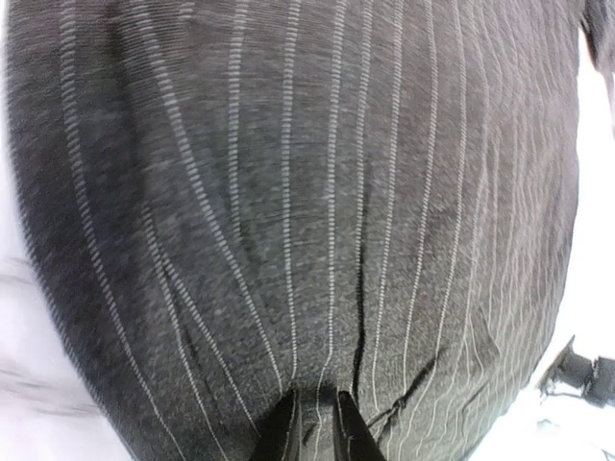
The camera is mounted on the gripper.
(1) Camera-to-point (363,46) range? Answer in inches.
Solution: About 2.9 inches.
(2) i need the depth for point (561,103)
Answer in inches.
Solution: About 6.6 inches.
(3) Looking at this photo, would you say point (430,225) is nearer to the camera than point (255,382)?
Solution: Nope.
(4) How far into the scene is point (337,85), counting from the camera? Answer in inches.
Solution: About 2.9 inches.
(5) From the camera's point of view, is point (236,270) or point (515,335) farther away?
Solution: Point (515,335).
